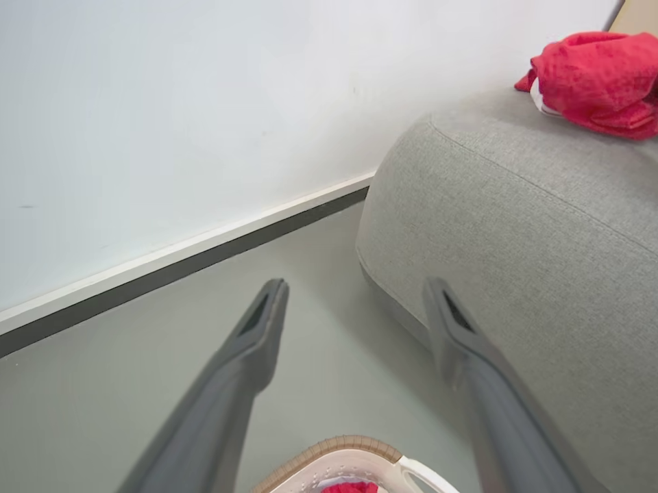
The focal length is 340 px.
### Compute the depth of the seat near (563, 239) in camera coordinates. Answer in centimeters. Use a full sentence.
From where the picture was taken, the seat near (563, 239) is about 28.5 centimeters away.

### Estimate depth: the dark baseboard near (138, 285). Answer in centimeters. Use a full sentence.
The depth at the dark baseboard near (138, 285) is 53.5 centimeters.

### Camera distance of the surface at (160, 187)? Answer in centimeters. Use a full sentence.
Seen from the camera, the surface at (160, 187) lies at a depth of 47.2 centimeters.

